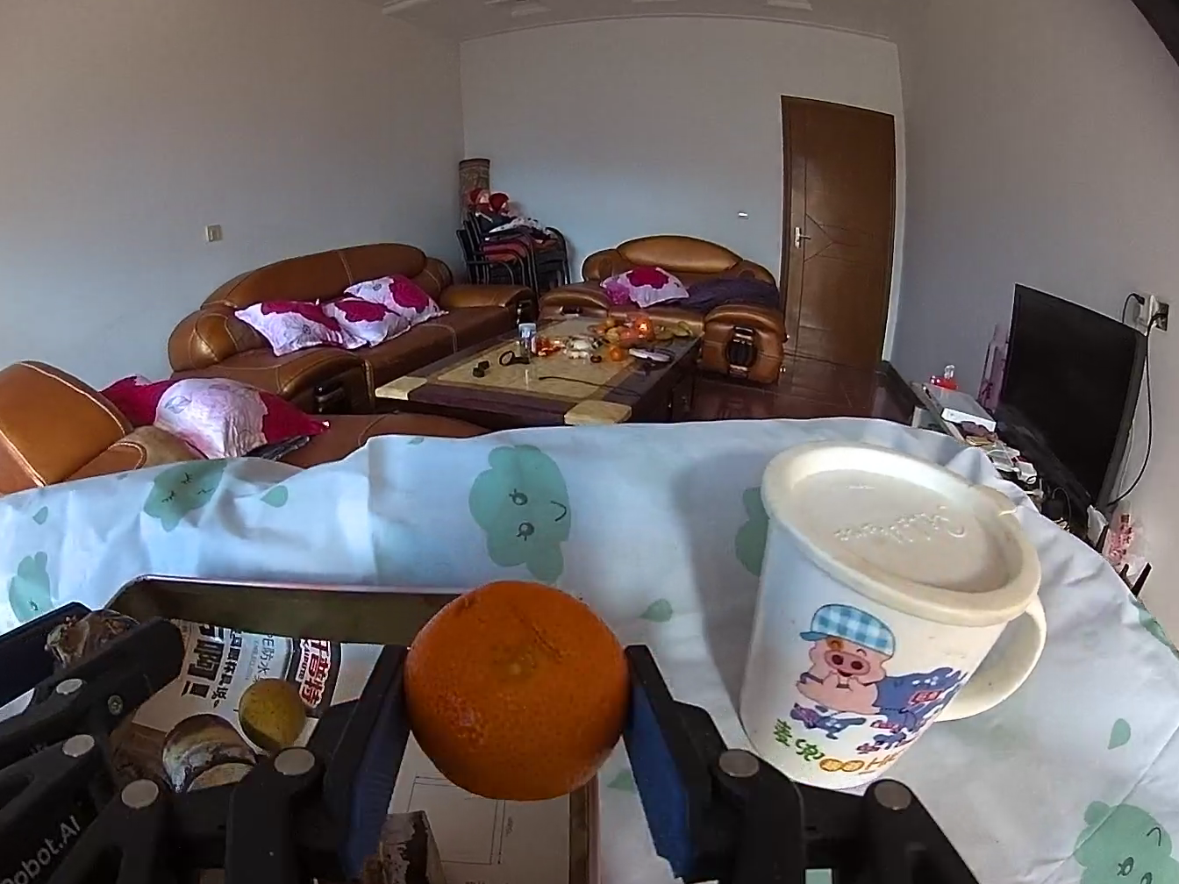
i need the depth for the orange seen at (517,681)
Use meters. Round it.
0.09 meters
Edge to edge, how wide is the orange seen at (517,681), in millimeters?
43 millimeters
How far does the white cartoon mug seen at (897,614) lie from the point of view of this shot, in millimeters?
105 millimeters
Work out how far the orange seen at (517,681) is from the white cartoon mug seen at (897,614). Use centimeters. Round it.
9 centimeters
